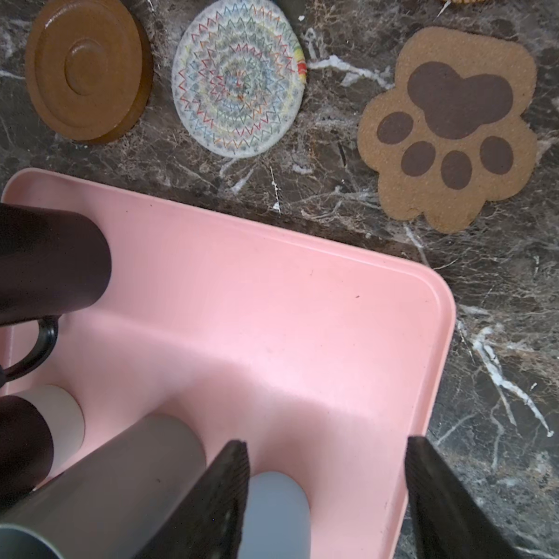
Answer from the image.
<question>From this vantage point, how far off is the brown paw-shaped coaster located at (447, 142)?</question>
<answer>21.3 cm</answer>
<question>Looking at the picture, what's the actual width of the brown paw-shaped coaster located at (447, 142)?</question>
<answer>11.6 cm</answer>
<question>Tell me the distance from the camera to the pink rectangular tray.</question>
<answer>24.9 cm</answer>
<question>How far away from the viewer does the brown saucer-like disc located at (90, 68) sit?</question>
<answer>25.2 cm</answer>
